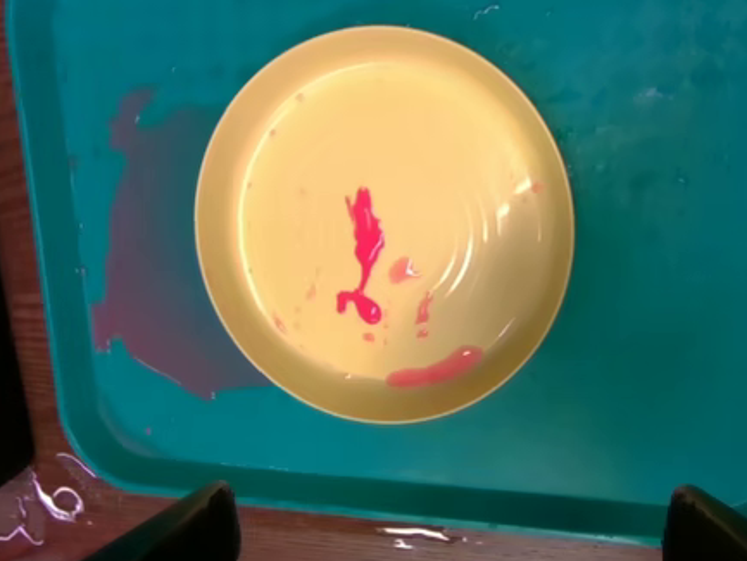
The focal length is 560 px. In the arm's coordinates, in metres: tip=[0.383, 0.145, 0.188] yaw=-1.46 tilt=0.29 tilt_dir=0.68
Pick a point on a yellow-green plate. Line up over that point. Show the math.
Yellow-green plate: pixel (385, 220)
Where the gripper would land: (510, 308)
Offset right in the picture ≈ -0.064 m
Offset up in the picture ≈ 0.042 m
Picture right, in the arm's axes = (cos(yaw), sin(yaw)) = (cos(-1.46), sin(-1.46)) = (0.111, -0.994)
Picture up, in the arm's axes = (-sin(yaw), cos(yaw)) = (0.994, 0.111)
Move = offset right × picture right + offset up × picture up = -0.064 × (0.111, -0.994) + 0.042 × (0.994, 0.111) = (0.035, 0.068) m
New position = tip + move = (0.383, 0.145) + (0.035, 0.068) = (0.418, 0.213) m
Distance to move = √(0.035² + 0.068²) = 0.076 m
Lined up already (within 0.02 m)? 0.076 ≥ 0.02, so no
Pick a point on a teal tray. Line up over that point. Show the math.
Teal tray: pixel (713, 259)
Where the gripper would land: (510, 308)
Offset right in the picture ≈ 0.092 m
Offset up in the picture ≈ 0.026 m
Picture right, in the arm's axes = (cos(yaw), sin(yaw)) = (cos(-1.46), sin(-1.46)) = (0.111, -0.994)
Picture up, in the arm's axes = (-sin(yaw), cos(yaw)) = (0.994, 0.111)
Move = offset right × picture right + offset up × picture up = 0.092 × (0.111, -0.994) + 0.026 × (0.994, 0.111) = (0.036, -0.089) m
New position = tip + move = (0.383, 0.145) + (0.036, -0.089) = (0.419, 0.056) m
Distance to move = √(0.036² + (-0.089)²) = 0.096 m
Lined up already (within 0.02 m)? 0.096 ≥ 0.02, so no
